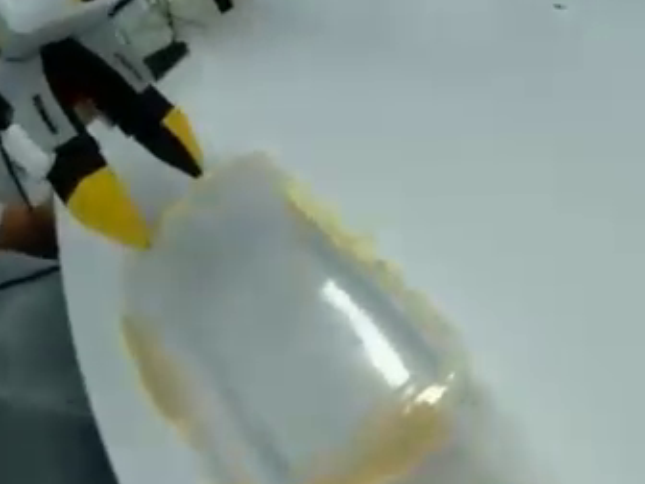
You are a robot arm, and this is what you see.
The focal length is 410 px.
Input: Assess if pixel (553, 427) is at a larger distance from the camera than the wide white tabletop located at (626, 177). (Y/N)
Output: N.
Input: I want to know how far pixel (440, 373) is from the camera. In centimeters, please. A rough figure will do. Tell me briefly.
Output: From where the picture was taken, pixel (440, 373) is about 19 cm away.
Input: Check the photo: how much farther is pixel (225, 315) than pixel (238, 421), in centimeters? A rough figure will do. Tell me briefly.
Output: Compared with pixel (238, 421), pixel (225, 315) is farther from the lens by 4 cm.
